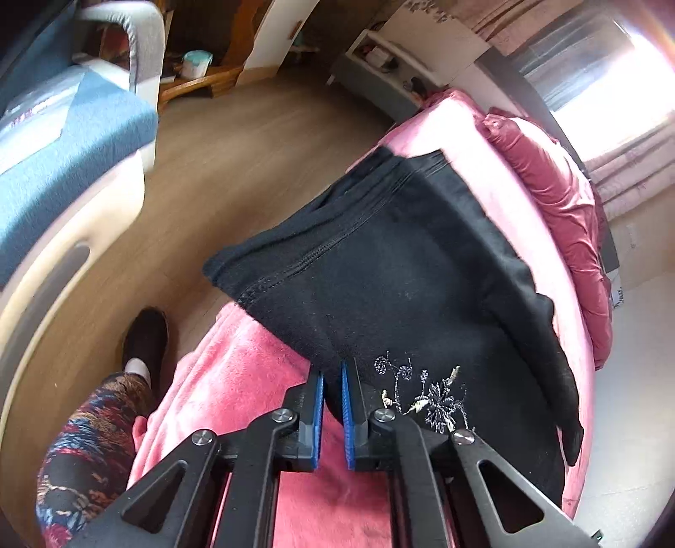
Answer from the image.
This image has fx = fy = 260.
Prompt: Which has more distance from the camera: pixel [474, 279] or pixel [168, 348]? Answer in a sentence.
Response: When pixel [168, 348] and pixel [474, 279] are compared by camera distance, the farther is pixel [168, 348].

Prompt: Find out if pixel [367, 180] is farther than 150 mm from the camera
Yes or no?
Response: Yes.

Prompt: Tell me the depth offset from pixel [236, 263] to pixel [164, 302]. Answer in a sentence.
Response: The offset in depth of pixel [164, 302] relative to pixel [236, 263] is 338 mm.

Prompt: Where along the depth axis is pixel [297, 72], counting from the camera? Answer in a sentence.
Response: The camera is separated from pixel [297, 72] by 1051 mm.

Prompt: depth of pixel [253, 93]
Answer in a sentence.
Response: The depth of pixel [253, 93] is 829 mm.

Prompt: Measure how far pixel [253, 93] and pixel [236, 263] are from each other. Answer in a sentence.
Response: The actual distance between pixel [253, 93] and pixel [236, 263] is close to 1118 mm.

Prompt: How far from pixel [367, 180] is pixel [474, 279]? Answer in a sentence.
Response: From pixel [474, 279] to pixel [367, 180] it is 134 mm.

